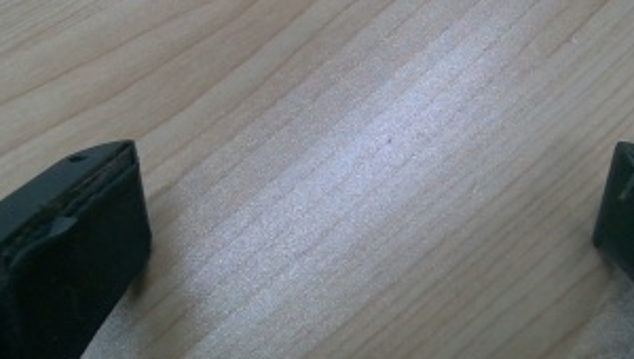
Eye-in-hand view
Which of the two, the spot at pixel <468, 328> or the spot at pixel <172, 5>, is further from the camera? -> the spot at pixel <172, 5>
Need depth of the spot at pixel <400, 199> from the camera. No need to be exact. -> ~10 centimeters
Depth of the spot at pixel <282, 231> from the viewer? No need to be exact. -> ~10 centimeters
From the camera, how far is the spot at pixel <394, 265>? No need to be exact. -> ~10 centimeters
